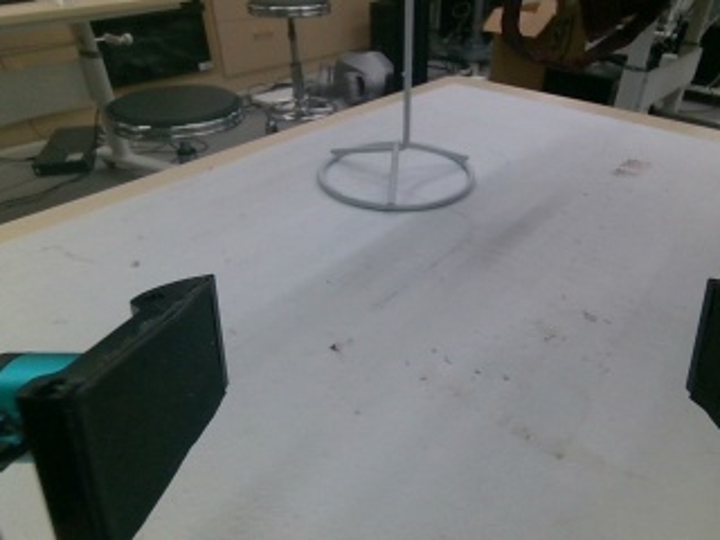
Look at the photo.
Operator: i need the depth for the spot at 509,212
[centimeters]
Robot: 37.3 centimeters
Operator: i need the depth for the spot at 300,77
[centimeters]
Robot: 220.8 centimeters
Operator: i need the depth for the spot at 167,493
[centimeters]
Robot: 19.9 centimeters
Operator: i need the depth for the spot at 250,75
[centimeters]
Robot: 284.6 centimeters
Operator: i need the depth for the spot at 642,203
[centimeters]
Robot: 38.0 centimeters
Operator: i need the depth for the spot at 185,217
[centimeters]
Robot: 38.2 centimeters
